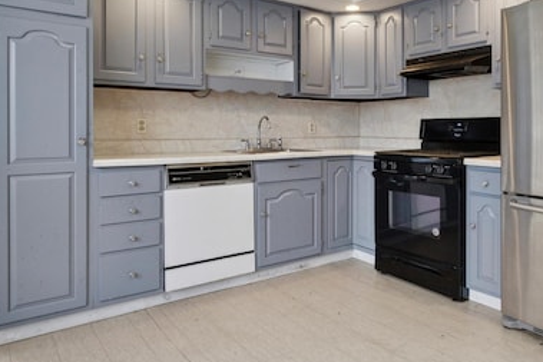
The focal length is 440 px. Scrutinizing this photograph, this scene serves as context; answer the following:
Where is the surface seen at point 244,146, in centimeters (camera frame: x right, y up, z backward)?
(-22, 31, -384)

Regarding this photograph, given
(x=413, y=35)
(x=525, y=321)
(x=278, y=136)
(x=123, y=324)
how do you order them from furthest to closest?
(x=278, y=136) > (x=413, y=35) > (x=123, y=324) > (x=525, y=321)

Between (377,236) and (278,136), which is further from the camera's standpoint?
(278,136)

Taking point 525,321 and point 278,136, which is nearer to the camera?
point 525,321

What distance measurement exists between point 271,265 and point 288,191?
57cm

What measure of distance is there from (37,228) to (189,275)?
928 millimetres

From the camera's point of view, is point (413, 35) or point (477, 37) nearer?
point (477, 37)

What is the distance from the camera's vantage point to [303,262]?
11.8ft

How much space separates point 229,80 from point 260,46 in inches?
15.2

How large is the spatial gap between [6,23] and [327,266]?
267cm

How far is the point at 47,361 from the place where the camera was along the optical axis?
7.83 ft

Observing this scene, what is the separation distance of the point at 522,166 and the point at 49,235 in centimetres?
259

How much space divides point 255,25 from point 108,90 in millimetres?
1195

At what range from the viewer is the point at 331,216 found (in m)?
3.66

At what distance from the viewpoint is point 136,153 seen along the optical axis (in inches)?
135

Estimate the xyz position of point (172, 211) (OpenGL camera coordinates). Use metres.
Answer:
(-0.61, -0.18, -2.97)

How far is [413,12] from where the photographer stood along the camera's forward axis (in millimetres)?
3374

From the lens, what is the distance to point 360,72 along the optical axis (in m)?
3.78

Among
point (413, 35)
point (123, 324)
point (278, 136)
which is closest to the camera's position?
point (123, 324)

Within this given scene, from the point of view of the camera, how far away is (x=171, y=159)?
2905 millimetres

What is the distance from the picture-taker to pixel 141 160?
281 centimetres

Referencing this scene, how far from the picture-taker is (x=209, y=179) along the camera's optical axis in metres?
3.09

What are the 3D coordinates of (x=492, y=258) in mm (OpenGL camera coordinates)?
(1384, -487, -2621)
